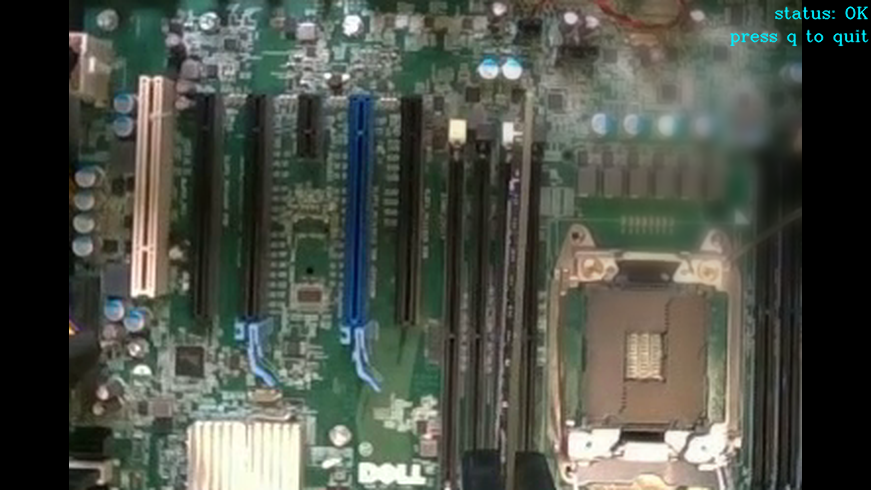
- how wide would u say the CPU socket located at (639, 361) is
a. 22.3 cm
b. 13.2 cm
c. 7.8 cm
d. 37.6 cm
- c.
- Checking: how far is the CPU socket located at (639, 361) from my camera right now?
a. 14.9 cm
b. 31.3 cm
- b.
